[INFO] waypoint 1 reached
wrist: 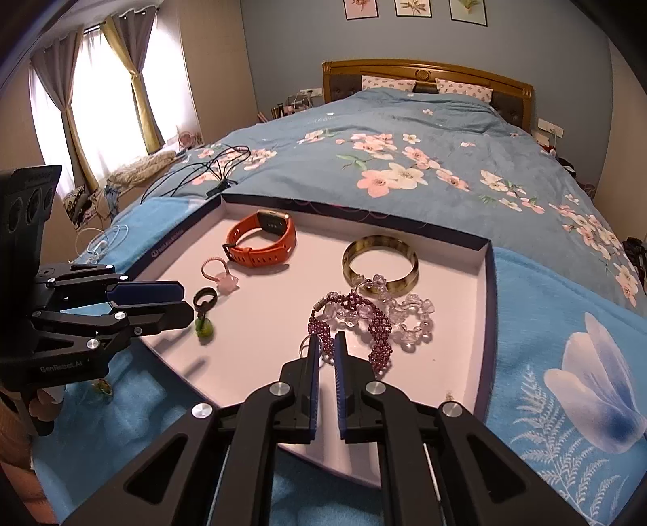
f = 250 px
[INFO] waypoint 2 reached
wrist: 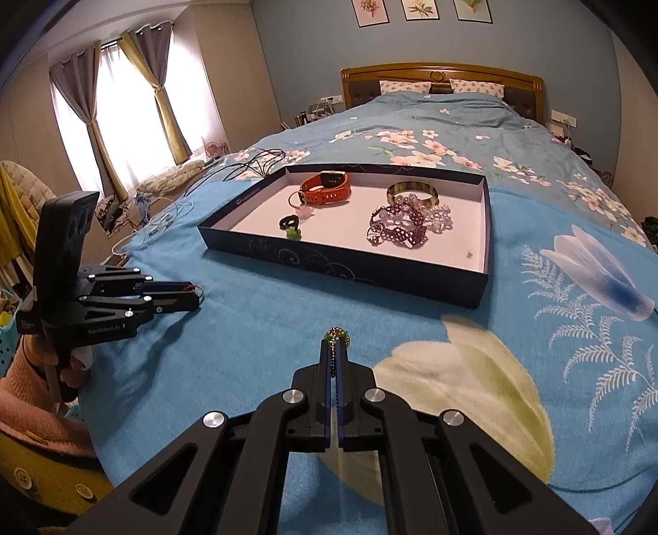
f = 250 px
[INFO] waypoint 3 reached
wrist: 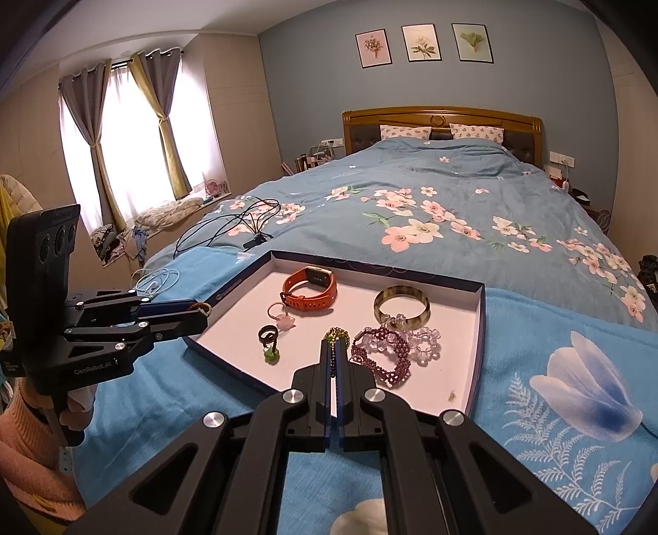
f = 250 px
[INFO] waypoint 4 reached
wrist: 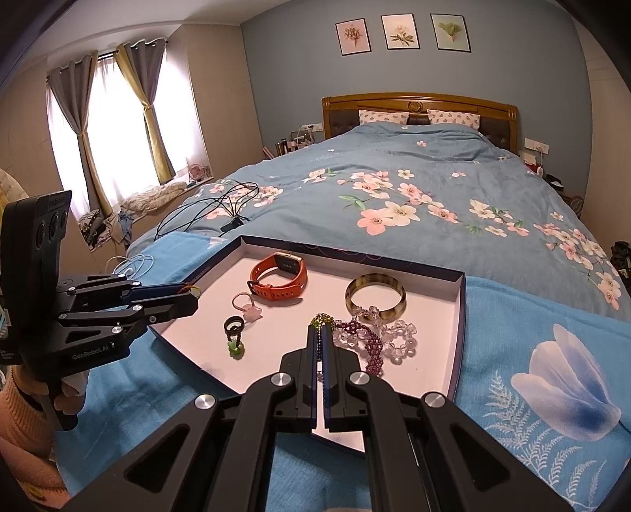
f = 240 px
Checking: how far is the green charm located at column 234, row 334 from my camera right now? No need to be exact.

About 23 cm

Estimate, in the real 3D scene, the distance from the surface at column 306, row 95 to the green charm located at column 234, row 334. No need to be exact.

About 261 cm

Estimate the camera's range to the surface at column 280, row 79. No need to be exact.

About 200 cm

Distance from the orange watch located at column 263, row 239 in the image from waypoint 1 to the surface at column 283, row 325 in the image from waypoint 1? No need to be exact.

About 11 cm

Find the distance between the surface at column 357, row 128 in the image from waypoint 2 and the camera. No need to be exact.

About 84 cm

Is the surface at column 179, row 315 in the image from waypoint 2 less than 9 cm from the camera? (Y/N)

N

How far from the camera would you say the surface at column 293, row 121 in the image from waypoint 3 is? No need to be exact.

About 237 cm

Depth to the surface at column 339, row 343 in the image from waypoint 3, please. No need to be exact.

About 11 cm

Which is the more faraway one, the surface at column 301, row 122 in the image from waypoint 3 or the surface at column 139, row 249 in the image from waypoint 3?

The surface at column 301, row 122 in the image from waypoint 3

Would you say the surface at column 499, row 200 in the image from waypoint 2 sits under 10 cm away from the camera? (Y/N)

N

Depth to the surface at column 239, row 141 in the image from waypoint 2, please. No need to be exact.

About 220 cm

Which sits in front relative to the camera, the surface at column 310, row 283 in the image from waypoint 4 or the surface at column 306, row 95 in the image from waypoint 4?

The surface at column 310, row 283 in the image from waypoint 4

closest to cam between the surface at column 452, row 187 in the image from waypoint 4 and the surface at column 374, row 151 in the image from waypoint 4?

The surface at column 452, row 187 in the image from waypoint 4

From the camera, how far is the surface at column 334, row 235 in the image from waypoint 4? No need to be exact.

About 48 cm

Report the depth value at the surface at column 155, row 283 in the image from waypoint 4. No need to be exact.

About 32 cm

